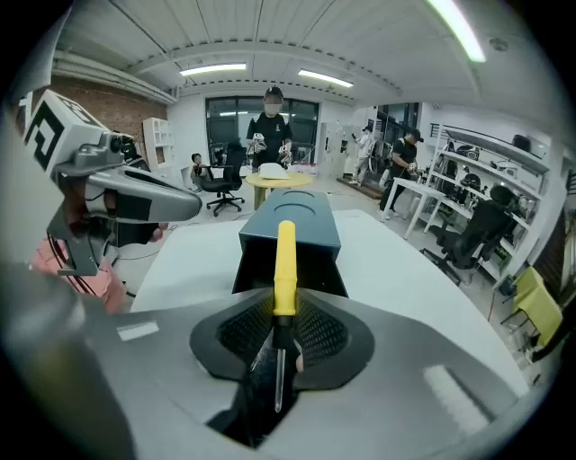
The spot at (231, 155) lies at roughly 207.5 centimeters from the camera.
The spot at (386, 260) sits 24.6 centimeters from the camera.
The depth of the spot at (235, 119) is 349.7 centimeters.
